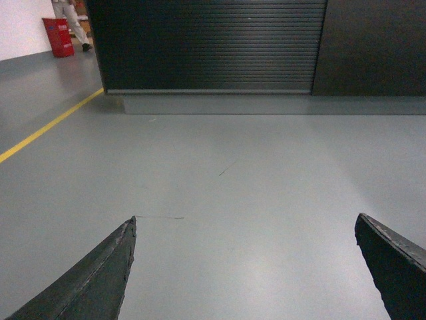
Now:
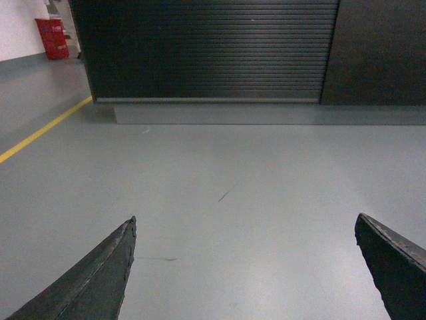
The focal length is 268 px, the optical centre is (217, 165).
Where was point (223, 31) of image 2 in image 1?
[223, 28]
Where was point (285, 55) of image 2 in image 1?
[279, 49]
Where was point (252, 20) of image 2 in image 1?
[248, 18]
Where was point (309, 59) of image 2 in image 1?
[301, 53]
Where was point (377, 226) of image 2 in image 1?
on the gripper
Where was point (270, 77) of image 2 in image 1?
[266, 70]
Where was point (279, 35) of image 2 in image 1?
[273, 32]
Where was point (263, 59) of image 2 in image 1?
[259, 53]
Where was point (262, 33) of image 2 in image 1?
[258, 30]
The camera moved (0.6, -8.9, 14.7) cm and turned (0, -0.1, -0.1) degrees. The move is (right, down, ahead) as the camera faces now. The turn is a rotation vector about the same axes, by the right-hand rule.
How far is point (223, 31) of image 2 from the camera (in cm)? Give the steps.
In image 1: (223, 28)
Lens distortion: small
Corrected for the turn = (223, 28) rotated by (0, 0.1, 0.1) degrees = (224, 28)
Disparity in y = 28 − 31 = -3 px, too small to triangulate
Depth ≈ 136.7 cm
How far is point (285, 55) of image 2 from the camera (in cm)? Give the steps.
In image 1: (279, 49)
Lens distortion: small
Corrected for the turn = (279, 49) rotated by (0, 0.1, 0.1) degrees = (280, 49)
Disparity in y = 49 − 55 = -6 px, too small to triangulate
Depth ≈ 140.8 cm
